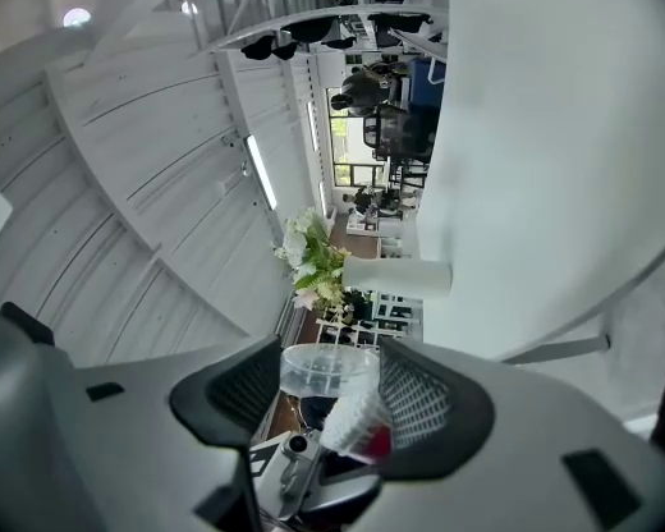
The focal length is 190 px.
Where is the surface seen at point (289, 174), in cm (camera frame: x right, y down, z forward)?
(-95.9, -203.8, 396.0)

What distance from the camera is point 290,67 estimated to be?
259.9 cm

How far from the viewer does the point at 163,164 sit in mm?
1342

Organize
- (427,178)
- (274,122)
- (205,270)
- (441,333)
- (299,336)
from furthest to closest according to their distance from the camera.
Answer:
(299,336)
(274,122)
(205,270)
(427,178)
(441,333)

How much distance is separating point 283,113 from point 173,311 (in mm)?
3953

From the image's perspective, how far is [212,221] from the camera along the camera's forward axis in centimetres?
218.6

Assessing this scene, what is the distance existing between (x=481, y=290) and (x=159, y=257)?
6.696ft

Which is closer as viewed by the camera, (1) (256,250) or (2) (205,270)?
(2) (205,270)

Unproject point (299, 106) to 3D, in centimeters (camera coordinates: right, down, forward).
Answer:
(-68.9, -338.3, 329.2)

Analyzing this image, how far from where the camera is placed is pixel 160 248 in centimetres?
134.0

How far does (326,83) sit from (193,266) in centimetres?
493.9

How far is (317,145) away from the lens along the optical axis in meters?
4.09

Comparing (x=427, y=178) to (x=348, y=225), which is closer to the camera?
(x=427, y=178)

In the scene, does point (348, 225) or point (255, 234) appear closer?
point (255, 234)

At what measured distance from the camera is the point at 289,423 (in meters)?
3.51

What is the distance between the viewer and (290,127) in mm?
3432

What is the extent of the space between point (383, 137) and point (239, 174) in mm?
2074

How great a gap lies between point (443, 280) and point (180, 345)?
2707mm

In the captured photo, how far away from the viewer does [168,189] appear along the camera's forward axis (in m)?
1.48

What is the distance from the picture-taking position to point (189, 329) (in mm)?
2023

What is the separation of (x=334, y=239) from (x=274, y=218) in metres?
1.82

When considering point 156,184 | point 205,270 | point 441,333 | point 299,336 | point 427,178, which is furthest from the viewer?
point 299,336

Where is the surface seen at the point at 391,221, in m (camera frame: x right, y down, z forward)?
(1.409, -1.025, 4.369)
